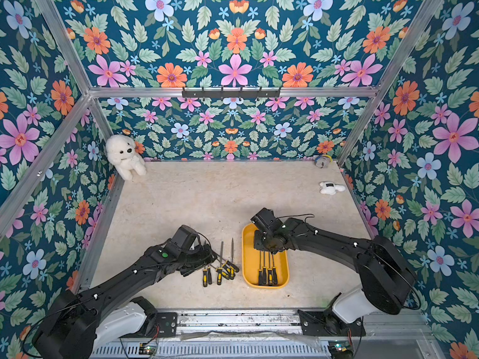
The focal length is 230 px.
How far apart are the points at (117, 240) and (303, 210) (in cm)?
81.1
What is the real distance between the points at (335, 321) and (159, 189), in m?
0.855
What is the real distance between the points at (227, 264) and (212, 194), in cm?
34.6
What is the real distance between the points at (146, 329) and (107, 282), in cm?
27.2
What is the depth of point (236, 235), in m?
0.959
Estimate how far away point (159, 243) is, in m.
0.941
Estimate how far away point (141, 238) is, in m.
0.965
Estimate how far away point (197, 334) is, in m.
0.730
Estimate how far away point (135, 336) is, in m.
0.731
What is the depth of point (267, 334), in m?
0.740
